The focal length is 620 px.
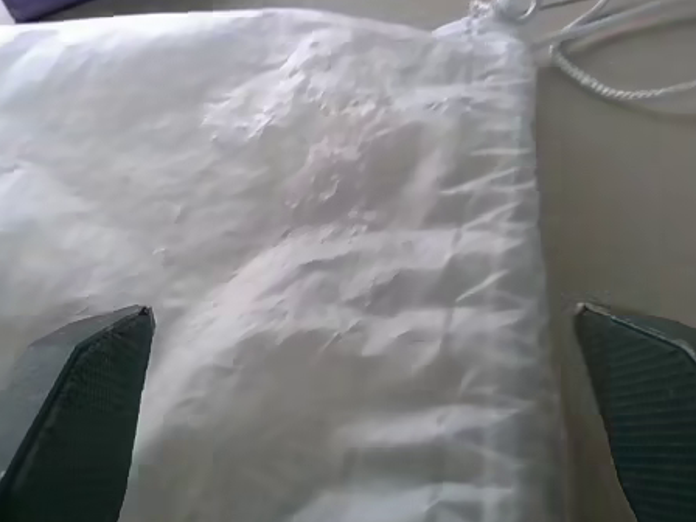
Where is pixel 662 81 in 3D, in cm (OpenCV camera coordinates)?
(8.0, -4.6, 16.3)

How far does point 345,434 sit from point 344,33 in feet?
0.37

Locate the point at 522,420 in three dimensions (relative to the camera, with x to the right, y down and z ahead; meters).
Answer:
(0.026, 0.024, 0.091)

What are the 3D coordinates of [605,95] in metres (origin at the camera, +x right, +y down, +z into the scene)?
(0.067, -0.043, 0.165)

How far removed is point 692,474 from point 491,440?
26 millimetres

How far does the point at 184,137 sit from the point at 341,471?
0.298 feet

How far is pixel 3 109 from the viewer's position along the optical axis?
0.15 meters

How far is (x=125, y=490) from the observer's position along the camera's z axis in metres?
0.08

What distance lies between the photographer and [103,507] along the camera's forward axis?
75 mm

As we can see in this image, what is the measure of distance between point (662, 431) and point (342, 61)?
0.384ft

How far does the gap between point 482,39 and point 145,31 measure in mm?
90

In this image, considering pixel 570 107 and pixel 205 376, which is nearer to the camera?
pixel 205 376

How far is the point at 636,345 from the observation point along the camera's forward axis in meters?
0.09

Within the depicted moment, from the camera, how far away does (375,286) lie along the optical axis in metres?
0.11

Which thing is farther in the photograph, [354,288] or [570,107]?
[570,107]

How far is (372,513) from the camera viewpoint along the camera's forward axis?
0.280 ft

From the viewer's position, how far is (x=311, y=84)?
155 millimetres

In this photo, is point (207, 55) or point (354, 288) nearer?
point (354, 288)

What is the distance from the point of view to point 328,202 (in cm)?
13.4

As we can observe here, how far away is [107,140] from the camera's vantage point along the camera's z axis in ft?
0.48

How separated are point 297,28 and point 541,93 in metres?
0.07
